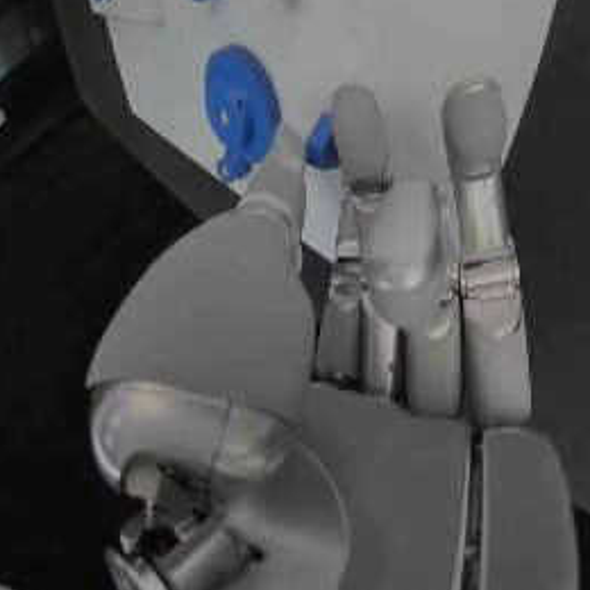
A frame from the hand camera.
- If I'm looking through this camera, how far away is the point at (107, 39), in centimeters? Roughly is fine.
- About 28 cm.
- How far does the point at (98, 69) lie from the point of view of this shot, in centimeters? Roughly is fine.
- It's roughly 36 cm from the lens.
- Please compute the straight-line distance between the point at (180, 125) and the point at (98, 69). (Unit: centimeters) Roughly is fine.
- They're about 26 cm apart.
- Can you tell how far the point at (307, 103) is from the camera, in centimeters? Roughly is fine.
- Somewhere near 15 cm.
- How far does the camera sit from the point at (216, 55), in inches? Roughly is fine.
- I'd estimate 6 in.
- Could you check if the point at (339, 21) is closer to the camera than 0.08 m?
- Nope.
